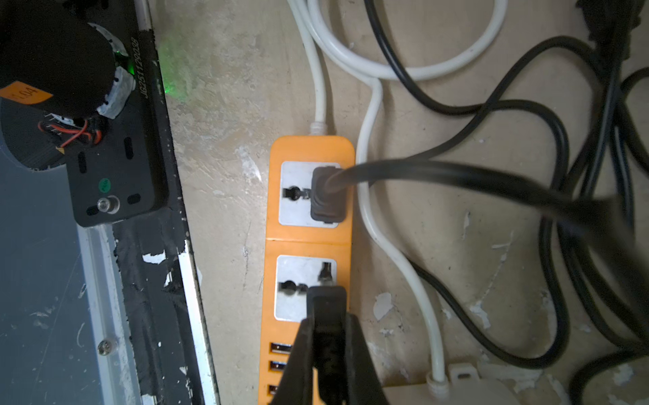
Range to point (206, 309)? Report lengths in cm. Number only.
16.6
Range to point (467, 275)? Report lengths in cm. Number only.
14.2
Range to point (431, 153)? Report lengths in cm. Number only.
14.3
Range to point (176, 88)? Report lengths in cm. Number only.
17.4
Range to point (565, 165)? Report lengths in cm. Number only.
13.4
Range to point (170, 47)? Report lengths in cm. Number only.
17.5
